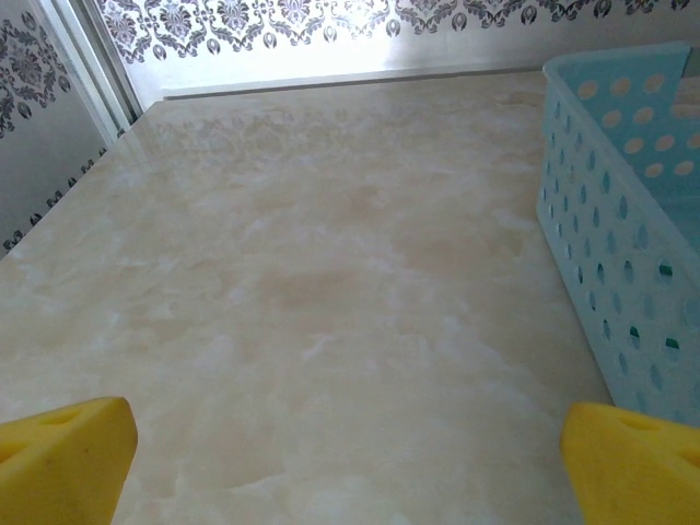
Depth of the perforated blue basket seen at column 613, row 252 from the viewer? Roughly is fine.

about 14 centimetres

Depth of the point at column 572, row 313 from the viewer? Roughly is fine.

about 20 centimetres

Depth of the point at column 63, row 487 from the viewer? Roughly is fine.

about 7 centimetres

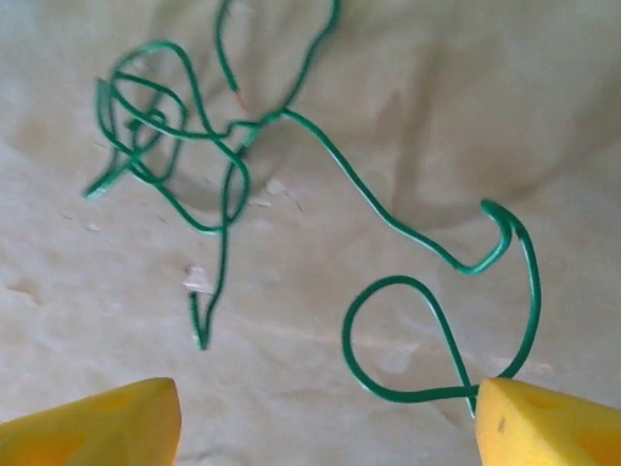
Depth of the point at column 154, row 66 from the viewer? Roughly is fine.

about 21 centimetres

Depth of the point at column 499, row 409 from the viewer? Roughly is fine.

about 8 centimetres

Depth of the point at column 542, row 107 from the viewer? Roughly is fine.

about 15 centimetres

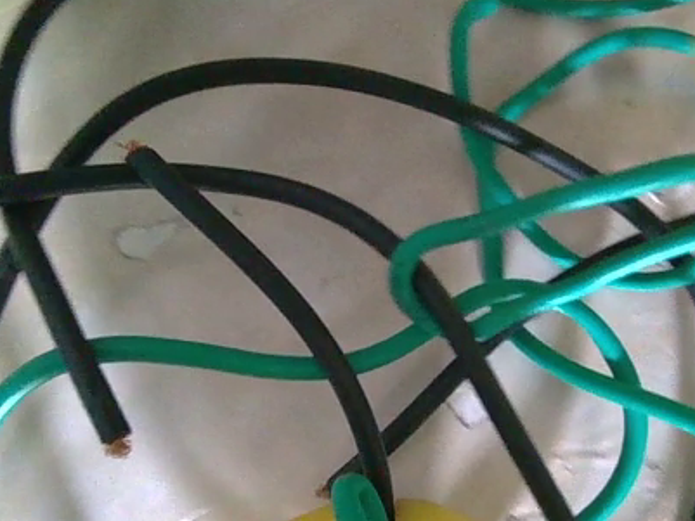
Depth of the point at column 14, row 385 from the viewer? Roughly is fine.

about 8 centimetres

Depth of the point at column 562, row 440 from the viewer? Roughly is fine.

about 10 centimetres

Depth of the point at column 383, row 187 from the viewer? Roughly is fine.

about 10 centimetres

